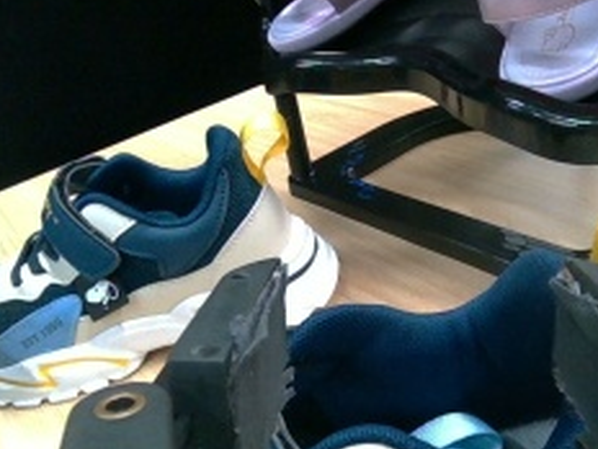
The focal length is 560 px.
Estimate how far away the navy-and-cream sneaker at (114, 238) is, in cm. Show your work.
Physical size ≈ 10.2 cm
Opposite edges: (88, 160), (151, 349)
Apparent size = √((151 - 88)² + (349 - 160)²) = 199 px
Depth = focal length · physical size / apparent size = 560 · 10.2 / 199 = 28.7 cm
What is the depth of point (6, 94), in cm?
104.7
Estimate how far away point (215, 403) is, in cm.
6.8
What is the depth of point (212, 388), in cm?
6.7
